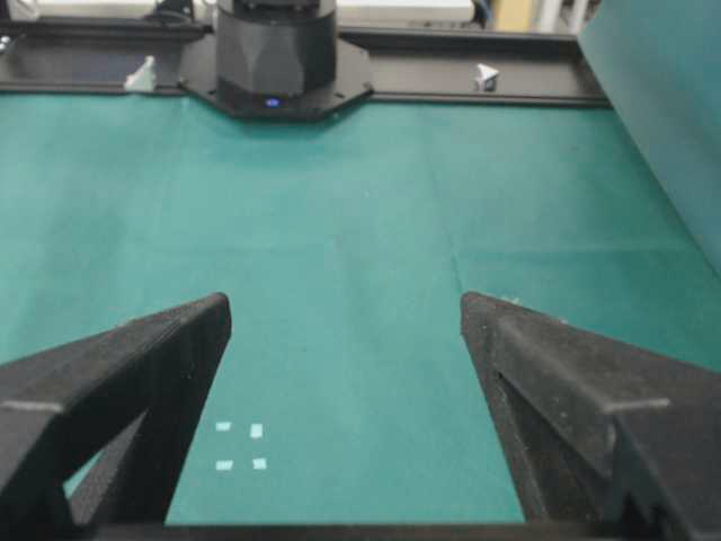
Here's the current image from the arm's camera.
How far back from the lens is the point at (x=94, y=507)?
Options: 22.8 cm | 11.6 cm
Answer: 11.6 cm
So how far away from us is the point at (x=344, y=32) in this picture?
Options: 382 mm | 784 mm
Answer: 784 mm
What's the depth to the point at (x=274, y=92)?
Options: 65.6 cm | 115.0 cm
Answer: 65.6 cm
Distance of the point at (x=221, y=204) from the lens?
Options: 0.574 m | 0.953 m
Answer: 0.574 m
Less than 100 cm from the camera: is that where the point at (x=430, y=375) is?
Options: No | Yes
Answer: Yes
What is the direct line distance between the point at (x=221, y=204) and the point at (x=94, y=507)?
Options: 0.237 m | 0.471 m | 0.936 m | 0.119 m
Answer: 0.471 m
